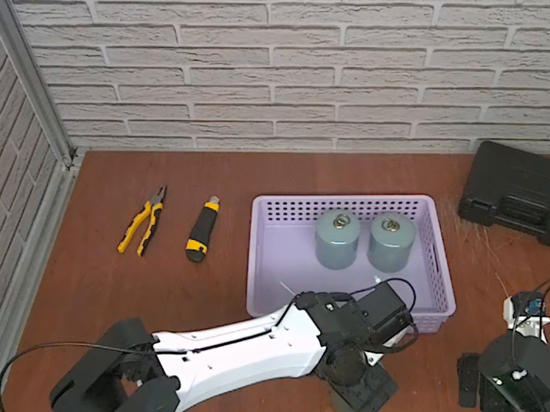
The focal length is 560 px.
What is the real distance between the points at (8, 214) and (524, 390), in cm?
93.0
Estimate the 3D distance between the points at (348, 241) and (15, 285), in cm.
64.2
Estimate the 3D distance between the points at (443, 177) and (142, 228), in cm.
63.4
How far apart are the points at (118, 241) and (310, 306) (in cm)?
58.1
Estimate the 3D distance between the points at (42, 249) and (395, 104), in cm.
77.1
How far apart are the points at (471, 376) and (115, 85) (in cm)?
87.3
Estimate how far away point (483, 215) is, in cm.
107.7
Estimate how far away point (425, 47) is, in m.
1.06
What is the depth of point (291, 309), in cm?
59.1
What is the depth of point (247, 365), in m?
0.52
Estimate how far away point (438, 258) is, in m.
0.98
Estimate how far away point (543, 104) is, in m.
1.17
